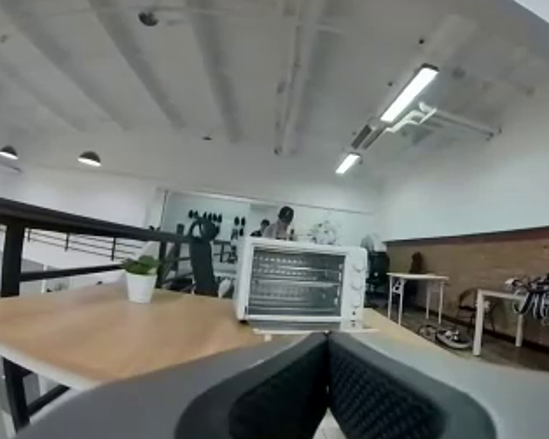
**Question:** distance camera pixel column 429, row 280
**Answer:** About 421.9 cm.

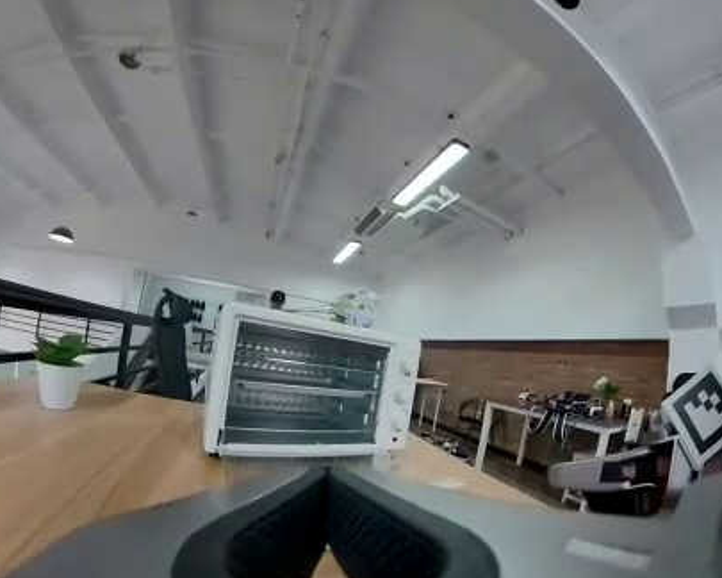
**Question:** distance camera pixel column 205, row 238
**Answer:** About 550.7 cm.

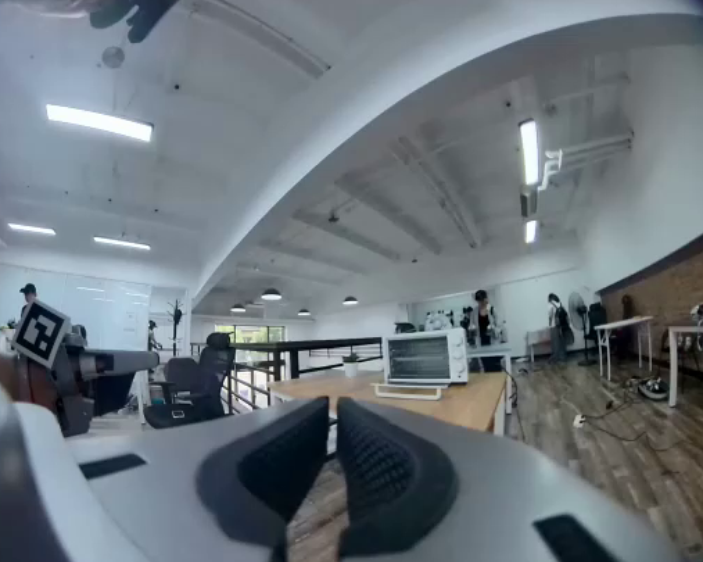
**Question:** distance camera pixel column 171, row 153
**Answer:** About 225.2 cm.

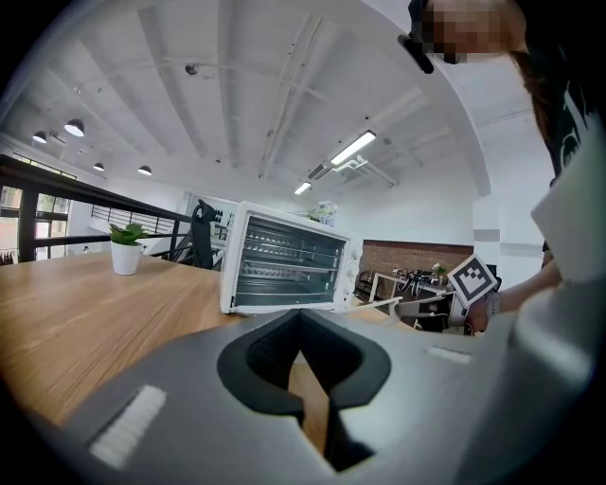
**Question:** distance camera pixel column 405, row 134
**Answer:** About 197.1 cm.

